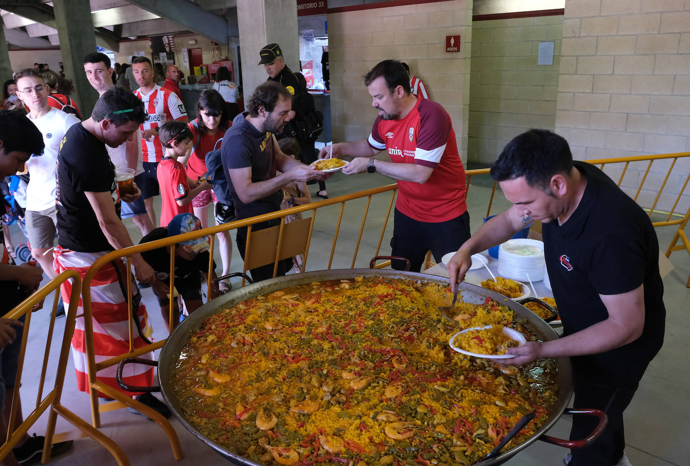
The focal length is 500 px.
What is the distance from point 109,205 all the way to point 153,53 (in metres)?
19.8

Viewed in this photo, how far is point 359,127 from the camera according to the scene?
9.92m

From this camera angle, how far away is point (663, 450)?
2811 millimetres

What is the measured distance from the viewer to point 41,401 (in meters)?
2.57

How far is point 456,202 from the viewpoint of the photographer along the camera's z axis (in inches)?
137

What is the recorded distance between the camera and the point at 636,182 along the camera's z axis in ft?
22.4

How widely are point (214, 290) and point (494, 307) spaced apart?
207 centimetres

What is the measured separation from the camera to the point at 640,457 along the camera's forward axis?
9.07 feet

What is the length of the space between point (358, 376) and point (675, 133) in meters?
6.35

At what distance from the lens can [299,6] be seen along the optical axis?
10.3 metres

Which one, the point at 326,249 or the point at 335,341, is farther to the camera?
the point at 326,249

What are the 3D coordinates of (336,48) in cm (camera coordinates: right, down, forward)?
(-17, -366, 982)

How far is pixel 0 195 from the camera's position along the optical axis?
2.73 metres

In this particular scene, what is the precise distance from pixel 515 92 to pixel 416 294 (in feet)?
25.9

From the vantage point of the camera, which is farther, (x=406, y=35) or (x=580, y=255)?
(x=406, y=35)

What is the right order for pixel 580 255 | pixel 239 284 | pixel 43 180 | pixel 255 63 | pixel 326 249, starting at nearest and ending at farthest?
1. pixel 580 255
2. pixel 43 180
3. pixel 239 284
4. pixel 326 249
5. pixel 255 63

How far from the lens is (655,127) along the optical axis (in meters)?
6.49

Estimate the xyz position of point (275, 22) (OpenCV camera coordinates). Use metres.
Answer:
(-1.17, -3.52, 8.30)

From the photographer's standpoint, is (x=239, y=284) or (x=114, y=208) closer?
(x=114, y=208)

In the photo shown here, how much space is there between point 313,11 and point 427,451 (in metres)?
9.84

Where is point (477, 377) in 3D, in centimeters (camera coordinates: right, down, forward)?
(52, 57, 195)

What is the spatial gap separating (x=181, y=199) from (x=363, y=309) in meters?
2.48

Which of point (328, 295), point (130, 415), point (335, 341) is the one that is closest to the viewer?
point (335, 341)
